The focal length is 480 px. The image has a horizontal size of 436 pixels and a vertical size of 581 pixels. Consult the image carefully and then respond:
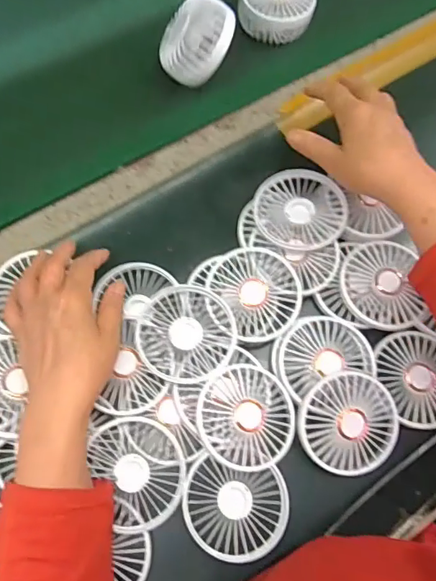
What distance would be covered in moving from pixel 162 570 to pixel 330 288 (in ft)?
0.965

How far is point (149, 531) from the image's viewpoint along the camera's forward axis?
392mm

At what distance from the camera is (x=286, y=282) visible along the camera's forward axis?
0.463 metres

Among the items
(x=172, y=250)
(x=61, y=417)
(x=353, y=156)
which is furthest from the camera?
(x=172, y=250)

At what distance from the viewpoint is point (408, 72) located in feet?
1.899

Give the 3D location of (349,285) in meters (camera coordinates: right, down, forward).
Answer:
(0.127, -0.005, 0.471)

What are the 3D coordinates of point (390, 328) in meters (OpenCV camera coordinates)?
(0.162, 0.036, 0.460)

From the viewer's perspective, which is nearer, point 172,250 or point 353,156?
point 353,156

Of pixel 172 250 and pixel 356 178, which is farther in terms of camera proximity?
pixel 172 250

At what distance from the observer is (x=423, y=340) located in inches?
18.47

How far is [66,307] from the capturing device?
365 mm

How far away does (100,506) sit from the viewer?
35.7 cm

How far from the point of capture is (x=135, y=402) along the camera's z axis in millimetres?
412

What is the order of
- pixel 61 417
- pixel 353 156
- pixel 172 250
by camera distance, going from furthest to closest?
pixel 172 250, pixel 353 156, pixel 61 417

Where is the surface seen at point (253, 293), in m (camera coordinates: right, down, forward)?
(0.032, 0.003, 0.443)

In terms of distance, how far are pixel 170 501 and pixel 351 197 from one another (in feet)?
1.095

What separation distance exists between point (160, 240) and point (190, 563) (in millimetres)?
296

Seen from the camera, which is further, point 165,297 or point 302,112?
point 302,112

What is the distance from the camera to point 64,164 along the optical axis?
552 millimetres

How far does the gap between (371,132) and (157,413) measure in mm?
303

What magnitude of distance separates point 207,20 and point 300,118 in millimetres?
144

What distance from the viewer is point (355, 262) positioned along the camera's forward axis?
0.476 m

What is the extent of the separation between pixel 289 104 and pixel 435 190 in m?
0.237
